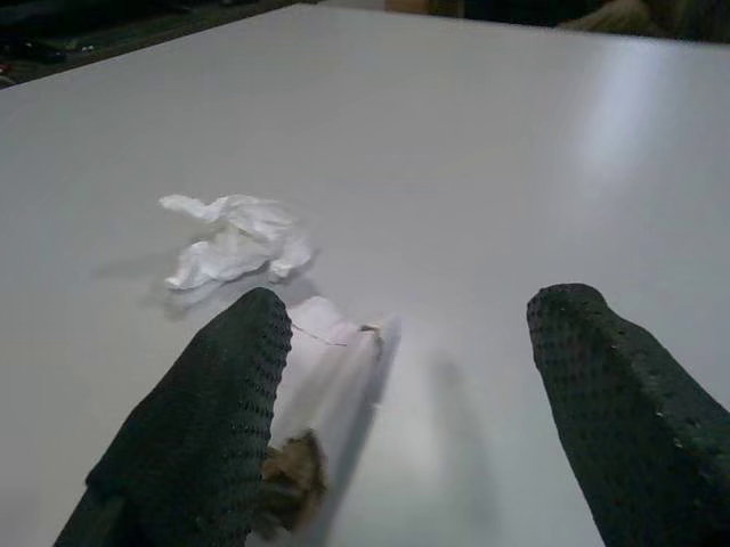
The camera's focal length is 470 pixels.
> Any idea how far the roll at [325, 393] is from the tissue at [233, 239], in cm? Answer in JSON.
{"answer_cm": 11}
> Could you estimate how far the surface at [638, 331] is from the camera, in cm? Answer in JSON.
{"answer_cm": 7}
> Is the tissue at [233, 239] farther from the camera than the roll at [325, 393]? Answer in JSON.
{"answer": true}
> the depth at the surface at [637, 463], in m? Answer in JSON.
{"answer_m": 0.06}
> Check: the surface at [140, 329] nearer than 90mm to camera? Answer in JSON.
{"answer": false}
